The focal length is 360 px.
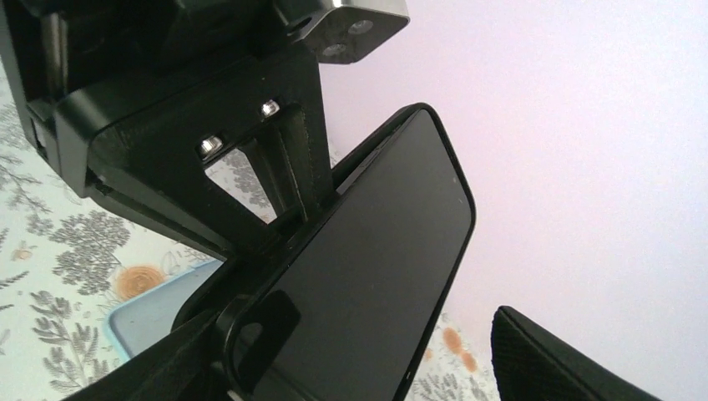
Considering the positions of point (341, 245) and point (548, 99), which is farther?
point (548, 99)

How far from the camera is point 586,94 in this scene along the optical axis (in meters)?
0.410

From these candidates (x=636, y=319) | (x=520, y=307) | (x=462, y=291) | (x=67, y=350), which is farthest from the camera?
(x=462, y=291)

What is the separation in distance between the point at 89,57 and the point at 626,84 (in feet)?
1.574

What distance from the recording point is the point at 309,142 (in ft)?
0.369

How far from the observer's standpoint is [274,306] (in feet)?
0.300

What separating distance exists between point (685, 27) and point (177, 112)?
47.8 cm

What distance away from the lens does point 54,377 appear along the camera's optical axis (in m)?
0.265

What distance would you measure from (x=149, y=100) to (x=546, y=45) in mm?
471

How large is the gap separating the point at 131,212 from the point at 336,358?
0.076m

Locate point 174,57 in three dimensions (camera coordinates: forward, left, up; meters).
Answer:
(0.078, 0.040, 0.032)

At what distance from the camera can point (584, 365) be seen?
63 millimetres

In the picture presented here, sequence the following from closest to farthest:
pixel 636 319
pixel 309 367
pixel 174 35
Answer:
pixel 174 35
pixel 309 367
pixel 636 319

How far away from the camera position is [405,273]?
0.139 meters

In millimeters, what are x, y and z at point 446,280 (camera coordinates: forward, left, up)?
(163, -41, -35)

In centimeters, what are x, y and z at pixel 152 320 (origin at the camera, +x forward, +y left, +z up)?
(32.2, 18.4, -10.6)

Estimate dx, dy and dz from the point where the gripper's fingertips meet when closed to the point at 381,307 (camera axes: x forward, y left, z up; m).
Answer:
(0.029, -0.007, -0.002)

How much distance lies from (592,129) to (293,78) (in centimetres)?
42.9

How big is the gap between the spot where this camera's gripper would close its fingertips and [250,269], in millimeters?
36

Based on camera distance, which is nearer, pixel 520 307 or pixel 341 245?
pixel 341 245

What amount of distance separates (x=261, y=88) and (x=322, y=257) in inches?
2.01

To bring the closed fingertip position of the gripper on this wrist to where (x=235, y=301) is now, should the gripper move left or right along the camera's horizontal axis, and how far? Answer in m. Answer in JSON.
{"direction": "left", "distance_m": 0.032}

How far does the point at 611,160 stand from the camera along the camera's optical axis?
0.410 metres

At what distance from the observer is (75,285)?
304 mm

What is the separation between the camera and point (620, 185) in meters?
0.409

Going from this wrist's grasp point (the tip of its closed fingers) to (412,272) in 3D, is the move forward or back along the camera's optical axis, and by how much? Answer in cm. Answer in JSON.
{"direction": "forward", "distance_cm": 4.7}

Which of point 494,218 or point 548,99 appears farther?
point 494,218
